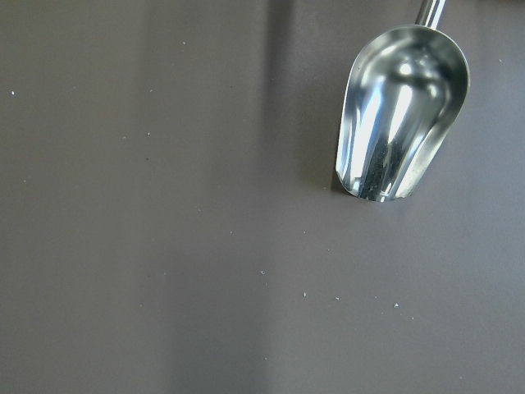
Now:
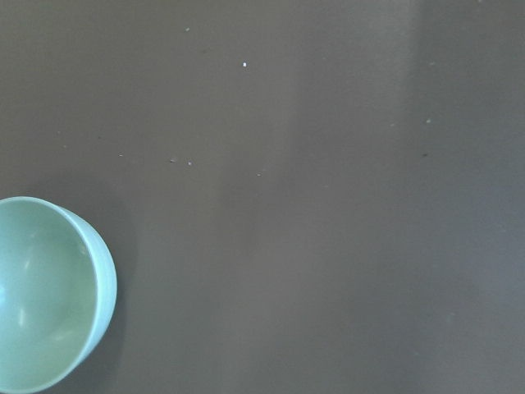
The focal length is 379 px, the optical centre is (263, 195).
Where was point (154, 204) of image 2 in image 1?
out of view
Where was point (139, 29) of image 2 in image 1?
out of view
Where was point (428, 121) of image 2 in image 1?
[124, 138]
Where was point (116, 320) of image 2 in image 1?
out of view
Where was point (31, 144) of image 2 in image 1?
out of view
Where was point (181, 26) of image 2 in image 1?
out of view
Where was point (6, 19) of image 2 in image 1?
out of view
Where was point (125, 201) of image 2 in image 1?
out of view
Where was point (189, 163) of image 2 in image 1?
out of view
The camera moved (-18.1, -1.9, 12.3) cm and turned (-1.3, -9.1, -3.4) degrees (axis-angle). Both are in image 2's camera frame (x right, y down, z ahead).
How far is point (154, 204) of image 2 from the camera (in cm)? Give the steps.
Same point in image 1: out of view, so can't triangulate
Depth: about 29.0 cm
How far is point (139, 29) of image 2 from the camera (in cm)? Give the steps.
Same point in image 1: out of view, so can't triangulate
Depth: about 30.5 cm
